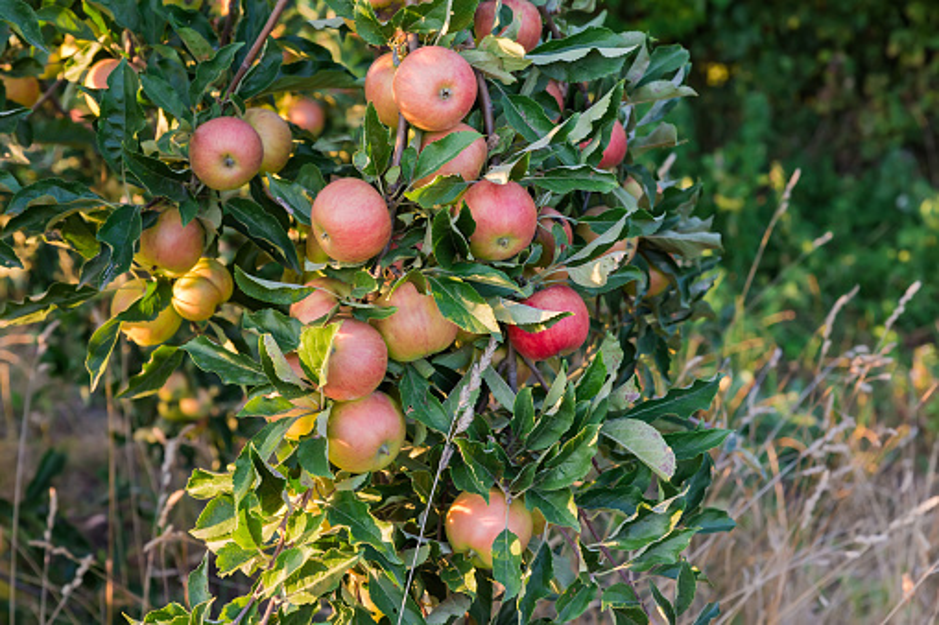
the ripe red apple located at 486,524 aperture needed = 7.1 centimeters
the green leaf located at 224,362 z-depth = 106.4 centimeters
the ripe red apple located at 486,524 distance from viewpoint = 106.1 centimeters
